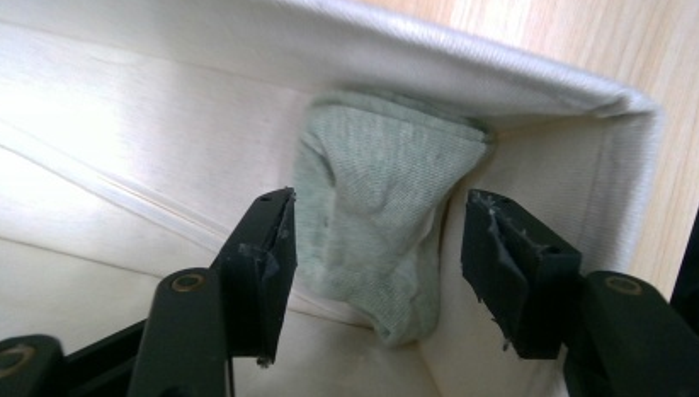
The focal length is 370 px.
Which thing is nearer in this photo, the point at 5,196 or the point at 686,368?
the point at 686,368

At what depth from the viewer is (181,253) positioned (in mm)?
171

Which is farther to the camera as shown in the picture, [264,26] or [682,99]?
[682,99]

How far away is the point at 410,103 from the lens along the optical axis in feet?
0.320

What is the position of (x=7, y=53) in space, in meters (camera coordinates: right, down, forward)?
(-0.149, -0.063, 0.161)

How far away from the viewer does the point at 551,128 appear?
102 millimetres

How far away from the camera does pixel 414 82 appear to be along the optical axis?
87 mm

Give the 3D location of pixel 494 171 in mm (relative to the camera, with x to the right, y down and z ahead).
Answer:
(46, -9, 117)

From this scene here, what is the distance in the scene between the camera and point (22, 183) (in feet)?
0.539

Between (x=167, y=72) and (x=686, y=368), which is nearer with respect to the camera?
(x=686, y=368)

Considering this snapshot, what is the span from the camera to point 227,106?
16.7cm

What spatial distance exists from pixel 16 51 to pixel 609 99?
0.221 metres

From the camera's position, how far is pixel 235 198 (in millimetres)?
170

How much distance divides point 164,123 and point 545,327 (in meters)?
0.165

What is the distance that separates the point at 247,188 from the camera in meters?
0.170

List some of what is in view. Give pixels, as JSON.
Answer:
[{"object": "sock", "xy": [380, 217]}]

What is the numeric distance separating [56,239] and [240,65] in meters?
0.118
